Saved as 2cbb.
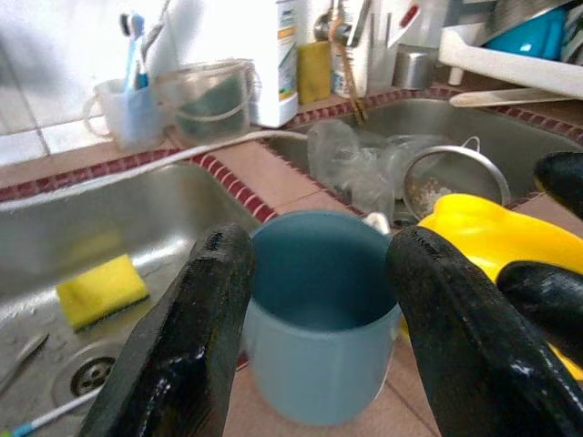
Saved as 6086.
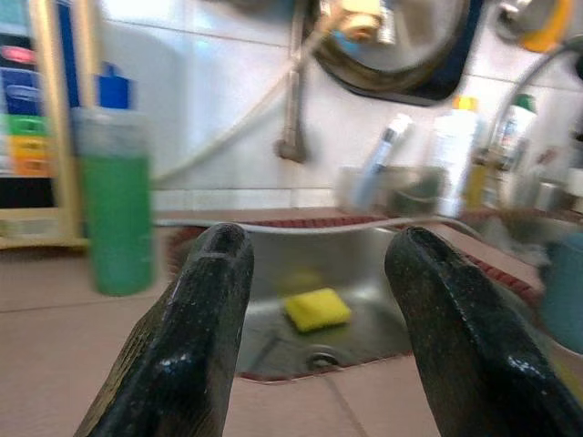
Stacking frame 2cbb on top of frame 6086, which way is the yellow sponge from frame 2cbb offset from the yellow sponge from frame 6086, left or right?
Left
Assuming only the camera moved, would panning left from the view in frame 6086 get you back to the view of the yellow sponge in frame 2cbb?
No
